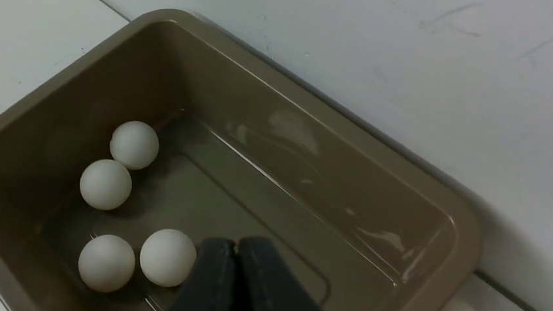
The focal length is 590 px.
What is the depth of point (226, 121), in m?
0.499
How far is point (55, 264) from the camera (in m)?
0.456
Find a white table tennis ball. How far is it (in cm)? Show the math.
Position in the image: (134, 144)
Edges: (114, 130), (155, 158)
Apparent size = sqrt((155 - 114)**2 + (158 - 130)**2) = 50 px
Actual size ~ 4.0 cm
Depth = focal length * actual size / apparent size = 590 * 4.0 / 50 = 47.2 cm
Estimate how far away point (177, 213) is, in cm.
47.1
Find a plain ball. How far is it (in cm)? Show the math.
Position in the image: (108, 257)
Edges: (86, 284), (127, 243)
Apparent size = sqrt((127 - 86)**2 + (284 - 243)**2) = 58 px
Actual size ~ 4.0 cm
Depth = focal length * actual size / apparent size = 590 * 4.0 / 58 = 40.7 cm
